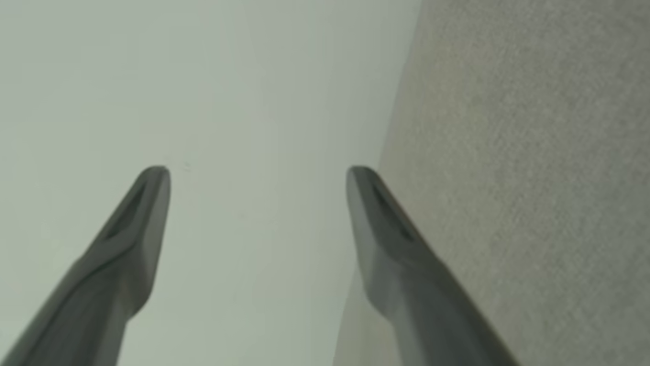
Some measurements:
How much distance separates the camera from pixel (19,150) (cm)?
62

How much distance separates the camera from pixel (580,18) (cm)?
20

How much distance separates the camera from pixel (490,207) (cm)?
26

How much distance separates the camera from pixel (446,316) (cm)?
7

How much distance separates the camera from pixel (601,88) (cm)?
19

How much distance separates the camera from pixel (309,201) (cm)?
76

